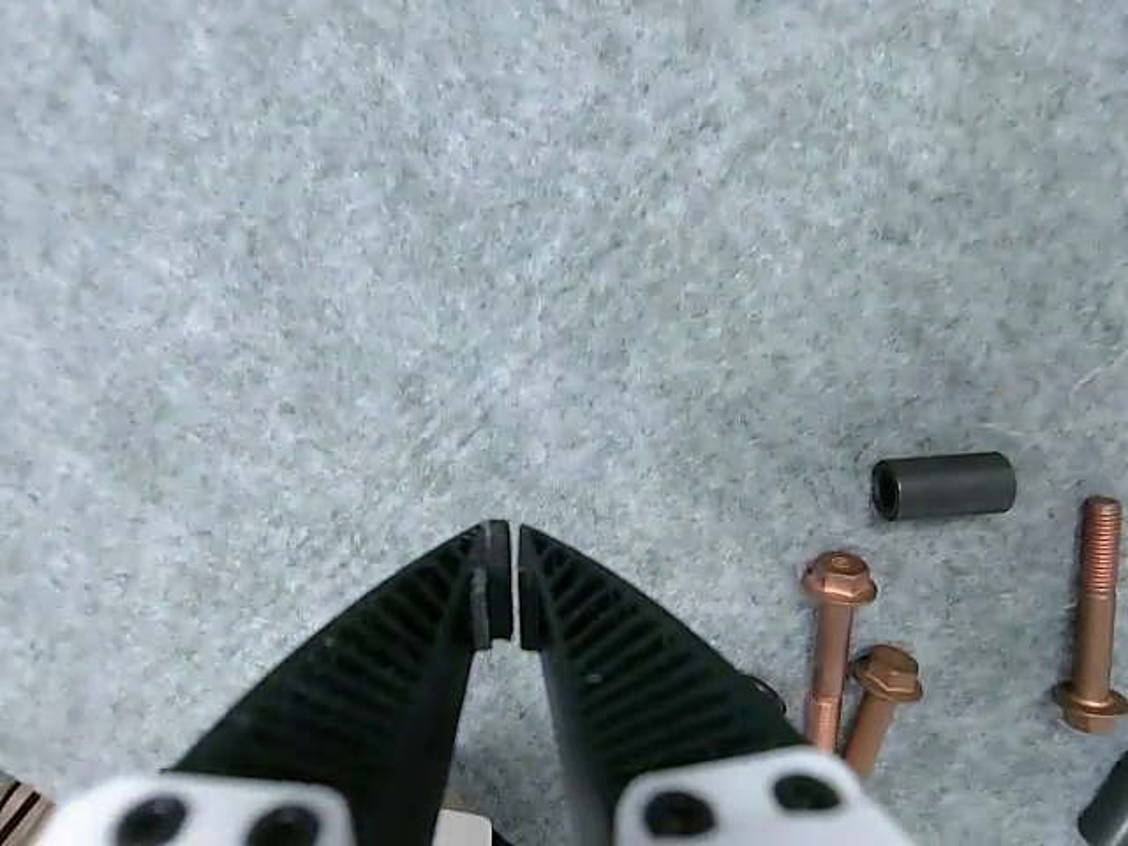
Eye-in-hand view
I'm about to grab the sleeve at pixel 943,485. How wide is it? about 1.7 centimetres
What's the z-distance of the sleeve at pixel 943,485 from the camera? about 21.4 centimetres
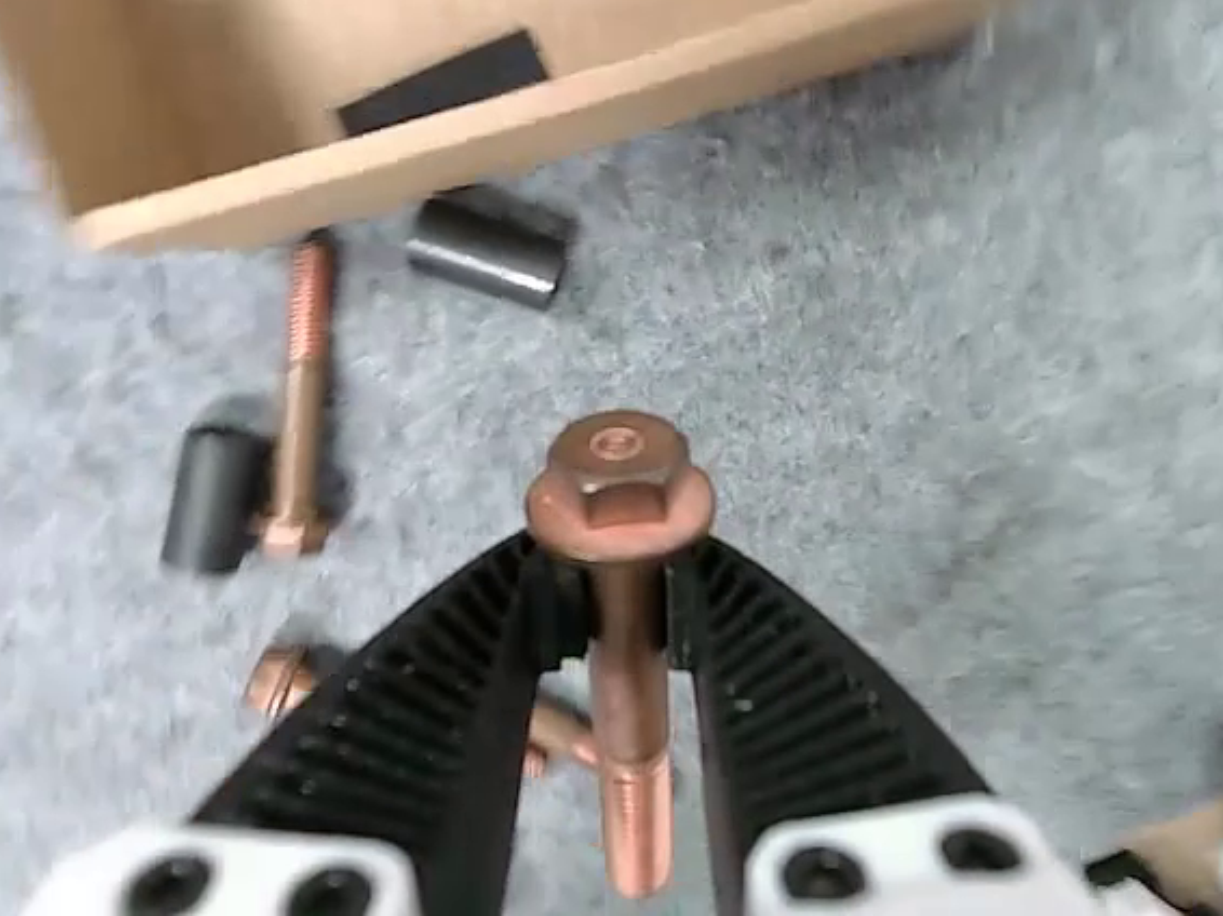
I'm about to grab the loose sleeve at pixel 489,245. How wide is it? about 3.6 centimetres
What's the z-distance of the copper bolt at pixel 616,493 from the camera? about 11.4 centimetres
